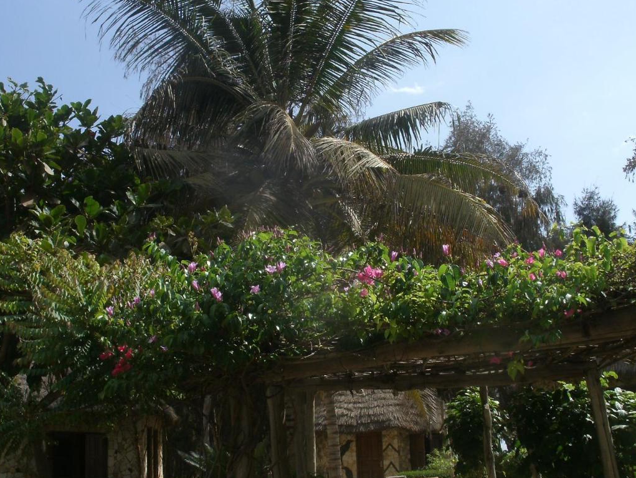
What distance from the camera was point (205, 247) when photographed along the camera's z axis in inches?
348

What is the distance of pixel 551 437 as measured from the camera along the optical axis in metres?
7.13

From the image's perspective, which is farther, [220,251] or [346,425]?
[346,425]

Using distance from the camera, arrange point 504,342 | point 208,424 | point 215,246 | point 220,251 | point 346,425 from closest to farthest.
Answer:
point 504,342, point 220,251, point 208,424, point 215,246, point 346,425

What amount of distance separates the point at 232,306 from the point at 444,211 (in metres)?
5.04

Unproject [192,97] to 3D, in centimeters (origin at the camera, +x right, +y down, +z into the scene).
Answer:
(-193, -217, 1098)

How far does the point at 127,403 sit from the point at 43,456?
2808 mm

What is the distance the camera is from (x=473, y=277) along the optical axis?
204 inches

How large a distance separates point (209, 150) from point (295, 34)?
221cm

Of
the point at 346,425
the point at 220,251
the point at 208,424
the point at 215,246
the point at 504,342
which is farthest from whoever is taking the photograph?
the point at 346,425

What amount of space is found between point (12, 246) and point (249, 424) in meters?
2.77

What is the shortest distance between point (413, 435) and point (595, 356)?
20593 millimetres

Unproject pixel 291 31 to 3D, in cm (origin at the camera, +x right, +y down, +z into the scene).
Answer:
(-41, -315, 1091)

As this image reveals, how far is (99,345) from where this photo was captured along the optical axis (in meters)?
6.13

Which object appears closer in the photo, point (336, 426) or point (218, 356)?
point (218, 356)

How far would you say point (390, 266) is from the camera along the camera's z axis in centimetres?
534

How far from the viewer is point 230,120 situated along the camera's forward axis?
1112 cm

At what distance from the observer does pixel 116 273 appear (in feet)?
20.8

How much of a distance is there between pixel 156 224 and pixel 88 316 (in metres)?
3.13

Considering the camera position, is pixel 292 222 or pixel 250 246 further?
pixel 292 222

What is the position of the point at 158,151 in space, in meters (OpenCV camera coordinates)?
(-2.28, -1.24, 10.25)

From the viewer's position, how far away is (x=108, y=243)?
28.9 ft

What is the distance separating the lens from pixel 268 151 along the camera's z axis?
31.1ft
